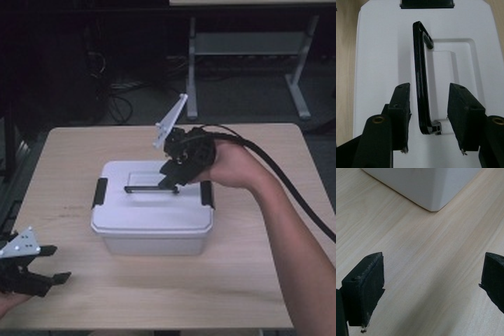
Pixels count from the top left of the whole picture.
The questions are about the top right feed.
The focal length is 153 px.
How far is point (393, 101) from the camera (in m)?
0.081
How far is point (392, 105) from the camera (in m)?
0.078
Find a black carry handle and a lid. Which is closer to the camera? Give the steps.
Black carry handle: pixel (422, 74), depth ≈ 13.6 cm
Lid: pixel (490, 52), depth ≈ 18.6 cm
Compare the depths: 13.6 < 18.6
Closer to the camera: black carry handle
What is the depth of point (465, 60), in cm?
18.7
